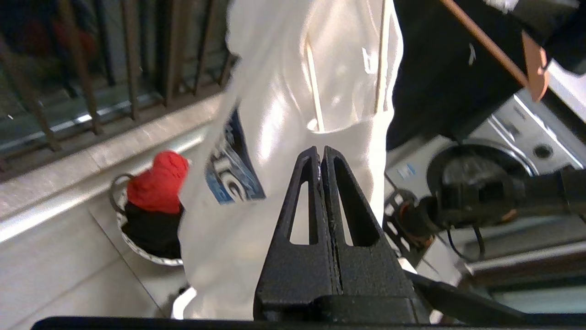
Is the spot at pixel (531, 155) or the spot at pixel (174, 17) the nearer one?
The spot at pixel (174, 17).
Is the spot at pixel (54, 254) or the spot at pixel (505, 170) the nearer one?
The spot at pixel (54, 254).
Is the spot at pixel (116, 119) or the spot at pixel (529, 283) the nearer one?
The spot at pixel (116, 119).
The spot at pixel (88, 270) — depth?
37.6 inches from the camera.
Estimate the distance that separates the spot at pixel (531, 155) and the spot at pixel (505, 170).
Best guess: 4.4 inches.
